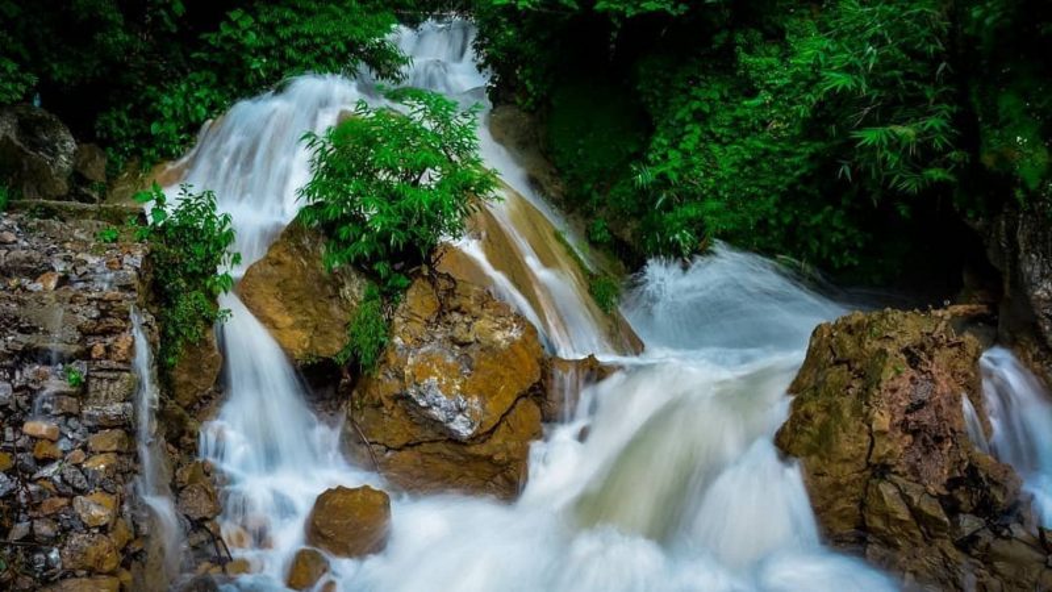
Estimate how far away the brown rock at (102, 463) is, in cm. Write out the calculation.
Edges: (83, 463), (117, 463)
Physical size ≈ 18.0 cm
Size in pixels = 117 − 83 = 34 px
Focal length ≈ 700 px
Distance from the camera = focal length × physical size ÷ size in pixels = 700 × 18.0 ÷ 34 = 370.6 cm
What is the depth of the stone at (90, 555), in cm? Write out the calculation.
Edges: (60, 551), (120, 557)
Physical size ≈ 30.1 cm
Size in pixels = √((120 − 60)² + (557 − 551)²) = 60 px
Distance from the camera = focal length × physical size ÷ size in pixels = 700 × 30.1 ÷ 60 = 351.2 cm
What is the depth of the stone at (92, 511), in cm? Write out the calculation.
Edges: (72, 505), (118, 505)
Physical size ≈ 23.3 cm
Size in pixels = 118 − 72 = 46 px
Distance from the camera = focal length × physical size ÷ size in pixels = 700 × 23.3 ÷ 46 = 354.6 cm
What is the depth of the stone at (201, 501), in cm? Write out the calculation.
Edges: (178, 501), (219, 501)
Physical size ≈ 26.1 cm
Size in pixels = 219 − 178 = 41 px
Distance from the camera = focal length × physical size ÷ size in pixels = 700 × 26.1 ÷ 41 = 445.6 cm
